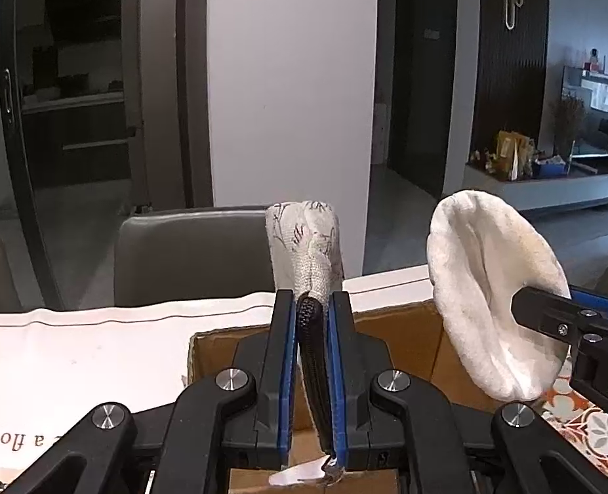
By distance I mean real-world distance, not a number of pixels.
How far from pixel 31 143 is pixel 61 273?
156.3cm

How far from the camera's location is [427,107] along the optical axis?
2.912 m

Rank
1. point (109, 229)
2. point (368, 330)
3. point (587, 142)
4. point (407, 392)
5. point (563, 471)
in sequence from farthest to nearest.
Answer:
point (587, 142) → point (109, 229) → point (368, 330) → point (407, 392) → point (563, 471)

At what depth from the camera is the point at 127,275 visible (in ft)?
1.966

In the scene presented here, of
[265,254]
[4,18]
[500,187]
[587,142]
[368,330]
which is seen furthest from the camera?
[587,142]

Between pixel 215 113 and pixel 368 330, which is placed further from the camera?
pixel 215 113

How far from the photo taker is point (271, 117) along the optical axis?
130.9 centimetres

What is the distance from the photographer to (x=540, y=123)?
2.523 m

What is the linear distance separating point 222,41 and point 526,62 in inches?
86.52

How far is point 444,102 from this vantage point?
2.674 metres

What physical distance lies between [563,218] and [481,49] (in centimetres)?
143.3

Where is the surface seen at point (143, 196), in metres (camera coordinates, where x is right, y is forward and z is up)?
(-0.667, 1.573, 0.197)

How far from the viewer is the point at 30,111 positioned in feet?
8.573

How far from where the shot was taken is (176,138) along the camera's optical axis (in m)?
1.357

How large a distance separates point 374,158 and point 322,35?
2522 millimetres

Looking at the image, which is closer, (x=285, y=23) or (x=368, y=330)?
(x=368, y=330)

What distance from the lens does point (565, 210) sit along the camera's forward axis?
2618mm

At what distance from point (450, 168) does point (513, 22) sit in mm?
1141

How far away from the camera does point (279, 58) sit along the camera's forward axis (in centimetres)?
122.0

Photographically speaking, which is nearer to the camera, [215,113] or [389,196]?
[215,113]

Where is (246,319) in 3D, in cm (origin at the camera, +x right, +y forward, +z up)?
(-8.2, 56.7, -10.5)

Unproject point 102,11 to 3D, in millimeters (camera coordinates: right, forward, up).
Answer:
(-1688, 2604, 1882)

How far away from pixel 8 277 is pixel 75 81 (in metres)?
3.162
